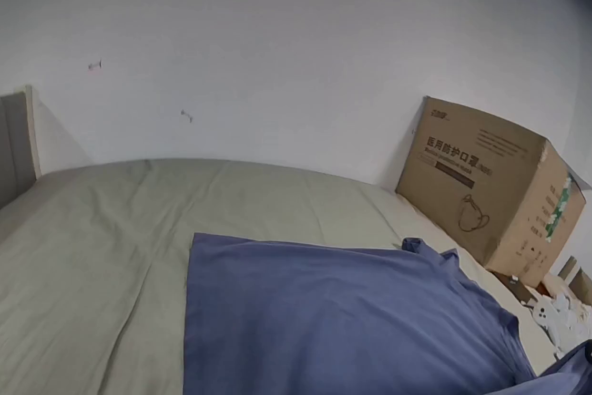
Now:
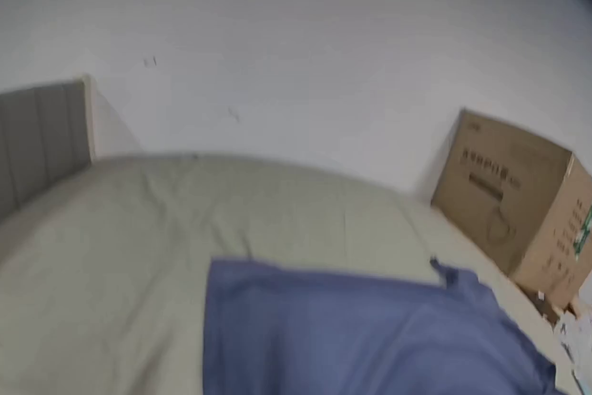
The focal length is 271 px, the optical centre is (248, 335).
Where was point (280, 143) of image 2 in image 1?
[236, 142]
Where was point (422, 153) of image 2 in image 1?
[385, 143]
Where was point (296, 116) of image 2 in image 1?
[252, 113]
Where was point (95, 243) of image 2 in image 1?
[44, 287]
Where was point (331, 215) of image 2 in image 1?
[303, 223]
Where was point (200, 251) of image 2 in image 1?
[168, 287]
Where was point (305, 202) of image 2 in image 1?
[273, 208]
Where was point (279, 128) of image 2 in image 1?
[235, 126]
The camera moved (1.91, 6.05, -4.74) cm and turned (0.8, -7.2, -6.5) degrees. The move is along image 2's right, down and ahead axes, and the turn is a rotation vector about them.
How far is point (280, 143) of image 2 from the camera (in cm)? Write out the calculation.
Match in image 1: (236, 142)
Lens distortion: too large to triangulate
Depth ≈ 88.0 cm
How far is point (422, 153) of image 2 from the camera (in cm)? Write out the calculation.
Match in image 1: (385, 143)
Lens distortion: too large to triangulate
Depth ≈ 82.9 cm
